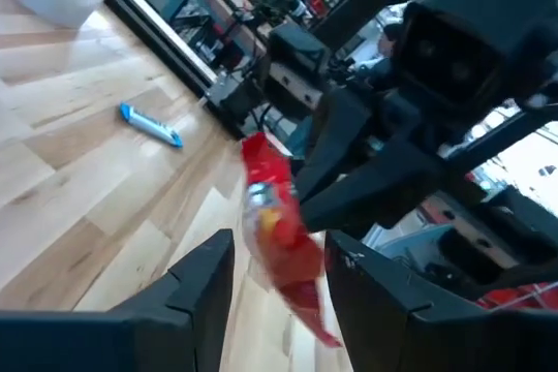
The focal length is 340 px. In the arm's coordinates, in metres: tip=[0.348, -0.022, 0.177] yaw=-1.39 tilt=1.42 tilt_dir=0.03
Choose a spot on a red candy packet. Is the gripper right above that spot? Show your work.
Red candy packet: pixel (281, 244)
Spot straight below the gripper: below the image
Error right in the image ≈ 0.003 m
Error up in the image ≈ 0.008 m
Image right, in the arm's axes = (cos(yaw), sin(yaw)) = (cos(-1.39), sin(-1.39)) = (0.180, -0.984)
Image up, in the arm's axes = (-sin(yaw), cos(yaw)) = (0.984, 0.180)
Move = error right · image right + error up · image up = 0.003 · (0.180, -0.984) + 0.008 · (0.984, 0.180) = (0.008, -0.002) m
New position = tip + move = (0.348, -0.022) + (0.008, -0.002) = (0.356, -0.024) m
Length of the move = √(0.008² + (-0.002)²) = 0.008 m
Lined up (within 0.02 m)? 0.008 < 0.02, so yes
